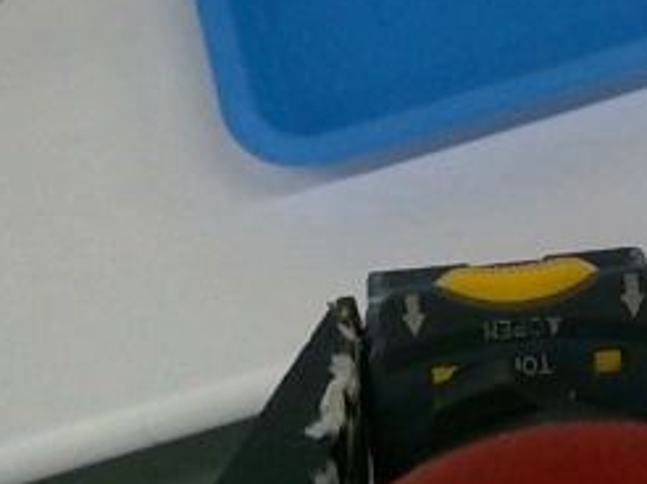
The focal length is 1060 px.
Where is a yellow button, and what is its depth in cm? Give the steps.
Pixel: (535, 280)
Endpoints: (446, 289), (587, 276)
Size in the image = sqrt((587 - 446)^2 + (289 - 276)^2) = 142 px
Real size ≈ 1.3 cm
Depth = focal length * real size / size in the image = 1060 * 1.3 / 142 = 9.7 cm
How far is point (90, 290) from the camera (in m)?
0.408
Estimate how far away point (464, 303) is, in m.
0.091
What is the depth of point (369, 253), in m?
0.407
